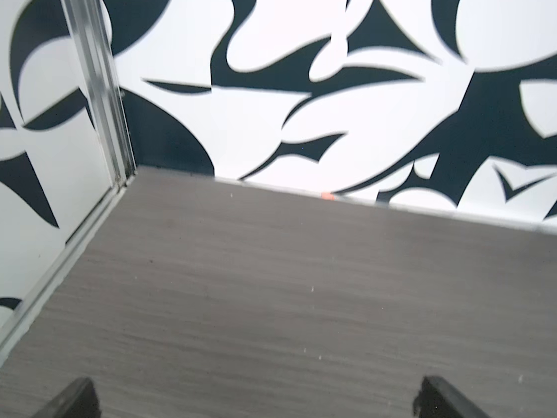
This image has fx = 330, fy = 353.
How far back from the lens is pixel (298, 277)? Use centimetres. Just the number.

38.7

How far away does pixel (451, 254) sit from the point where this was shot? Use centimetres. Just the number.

43.8

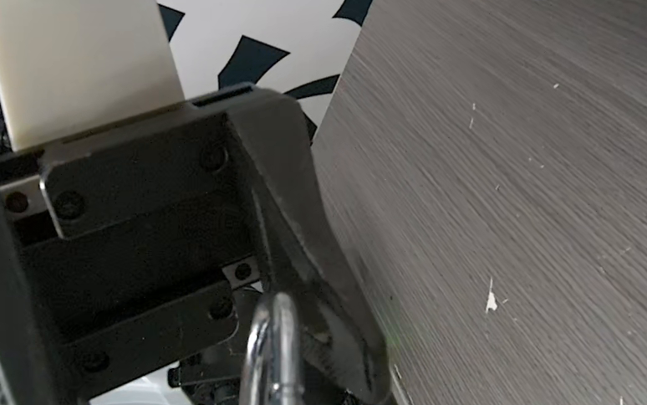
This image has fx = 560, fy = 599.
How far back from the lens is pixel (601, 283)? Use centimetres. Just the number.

29.7

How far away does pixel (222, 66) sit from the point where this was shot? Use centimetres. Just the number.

64.0

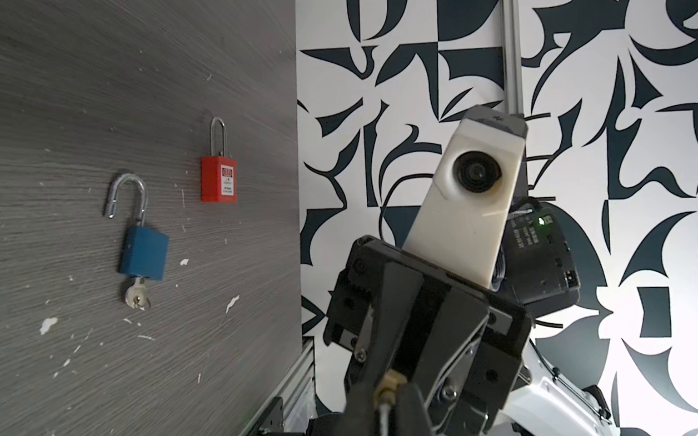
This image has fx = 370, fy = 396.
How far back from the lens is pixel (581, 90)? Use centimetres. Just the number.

71.8

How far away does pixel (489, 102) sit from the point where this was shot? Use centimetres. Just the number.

75.2

